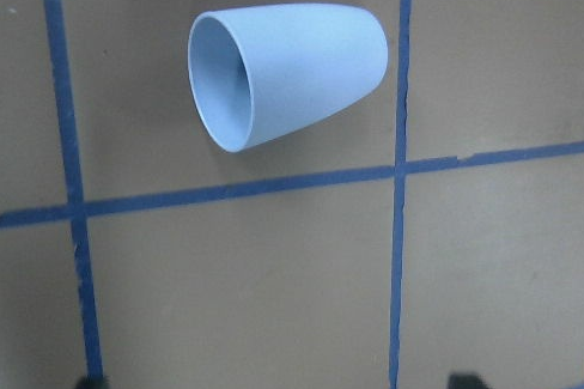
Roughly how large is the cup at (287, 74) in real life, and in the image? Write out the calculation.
True size ≈ 12.0 cm
Edge pixels: (190, 85), (386, 63)
Apparent size = √((386 − 190)² + (85 − 63)²) = 197 px
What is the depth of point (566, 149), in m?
0.481
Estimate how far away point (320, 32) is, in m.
0.310
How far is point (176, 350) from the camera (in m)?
0.394
